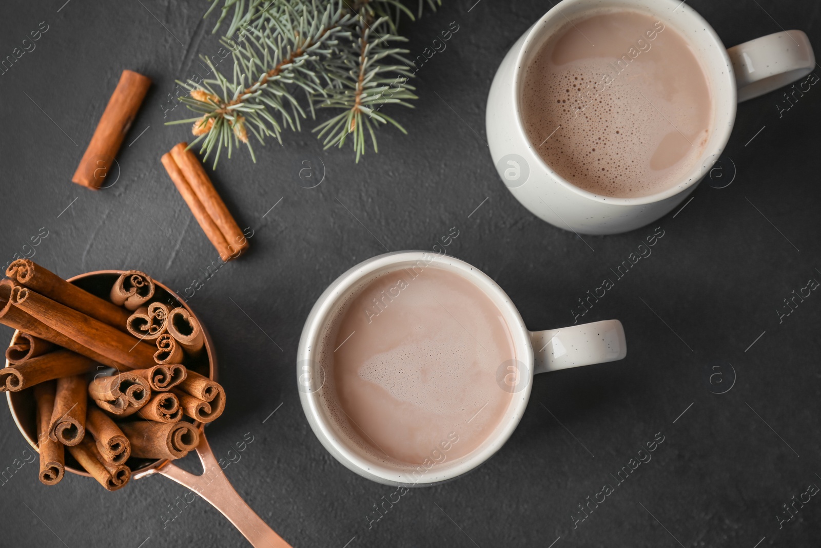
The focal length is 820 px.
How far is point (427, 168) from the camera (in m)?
0.370
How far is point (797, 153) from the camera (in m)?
0.374
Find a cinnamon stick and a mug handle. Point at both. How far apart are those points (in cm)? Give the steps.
Cinnamon stick: pixel (85, 329), depth ~ 30.2 cm
Mug handle: pixel (578, 345), depth ~ 30.5 cm
Gap across the image ~ 18.2 cm
Depth gap = 30.5 - 30.2 = 0.3 cm
Straight-line distance = sqrt(gap across the image**2 + depth gap**2) = sqrt(18.2**2 + 0.3**2) = 18.2 cm
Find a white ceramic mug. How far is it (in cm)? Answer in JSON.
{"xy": [508, 372], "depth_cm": 33.0}
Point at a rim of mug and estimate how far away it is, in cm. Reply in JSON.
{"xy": [346, 445], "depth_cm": 31.1}
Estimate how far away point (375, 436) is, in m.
0.330
